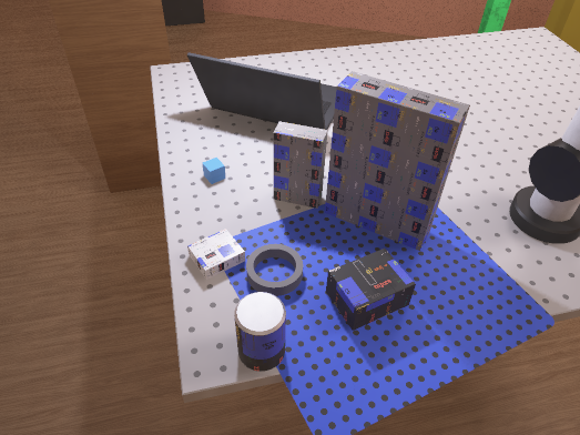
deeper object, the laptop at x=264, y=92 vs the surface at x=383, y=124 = laptop at x=264, y=92
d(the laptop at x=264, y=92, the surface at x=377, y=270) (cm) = 51.7
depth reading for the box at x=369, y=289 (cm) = 80.0
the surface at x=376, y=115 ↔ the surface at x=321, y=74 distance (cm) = 65.1
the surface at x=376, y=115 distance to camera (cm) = 80.3
